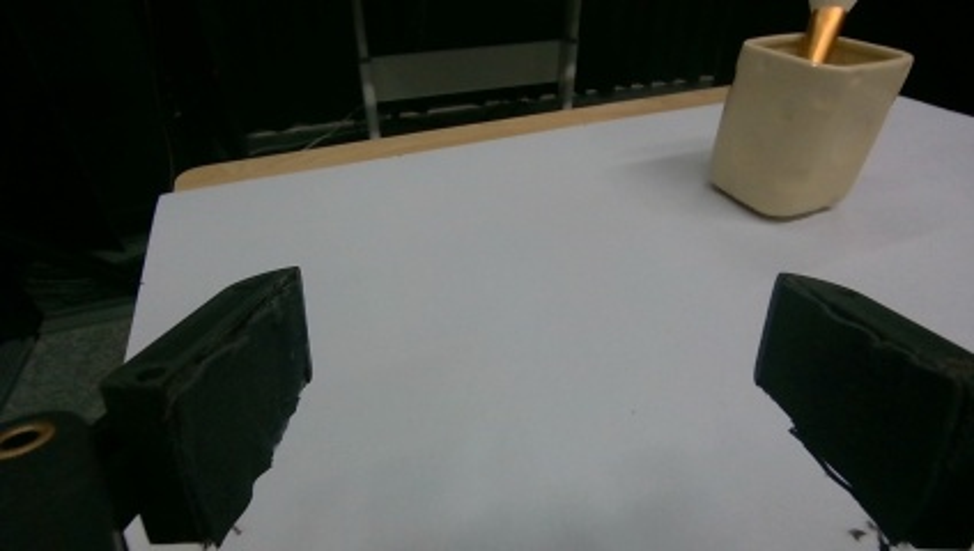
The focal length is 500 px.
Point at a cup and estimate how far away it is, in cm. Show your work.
Pixel: (807, 122)
Edges: (778, 216), (823, 64)
Size in the image = sqrt((823 - 778)^2 + (216 - 64)^2) = 159 px
True size: about 10.4 cm
Distance = focal length * true size / size in the image = 500 * 10.4 / 159 = 32.7 cm
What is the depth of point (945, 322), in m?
0.284
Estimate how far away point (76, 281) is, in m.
1.316
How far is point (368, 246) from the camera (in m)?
0.342
